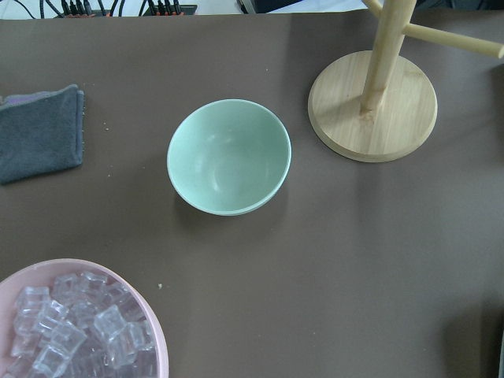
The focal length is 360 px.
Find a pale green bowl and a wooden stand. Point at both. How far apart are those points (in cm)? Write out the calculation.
Pale green bowl: pixel (228, 159), depth ≈ 43.6 cm
Wooden stand: pixel (373, 102), depth ≈ 41.9 cm
Offset in the image plane ≈ 18.0 cm
Depth offset = 43.6 − 41.9 = 1.7 cm
Distance = √(offset in the image plane² + depth offset²) = √(18.0² + 1.7²) = 18.1 cm
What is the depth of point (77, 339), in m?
0.340
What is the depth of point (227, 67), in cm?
49.7
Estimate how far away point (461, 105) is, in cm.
43.3
